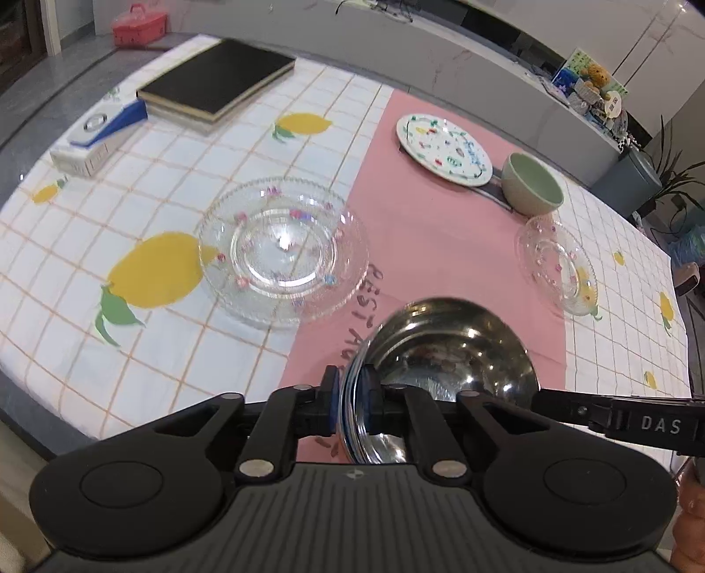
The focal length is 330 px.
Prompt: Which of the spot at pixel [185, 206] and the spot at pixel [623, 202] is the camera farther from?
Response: I think the spot at pixel [623, 202].

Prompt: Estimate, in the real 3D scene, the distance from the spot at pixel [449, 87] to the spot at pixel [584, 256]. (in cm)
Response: About 117.3 cm.

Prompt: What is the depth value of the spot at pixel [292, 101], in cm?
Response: The camera is 38.0 cm from the spot at pixel [292, 101].

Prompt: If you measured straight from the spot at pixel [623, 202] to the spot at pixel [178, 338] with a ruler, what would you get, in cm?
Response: About 176.5 cm apart.

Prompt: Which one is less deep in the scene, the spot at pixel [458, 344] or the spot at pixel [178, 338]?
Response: Pretty sure it's the spot at pixel [458, 344].

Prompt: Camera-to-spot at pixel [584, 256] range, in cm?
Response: 40.9 cm, roughly.

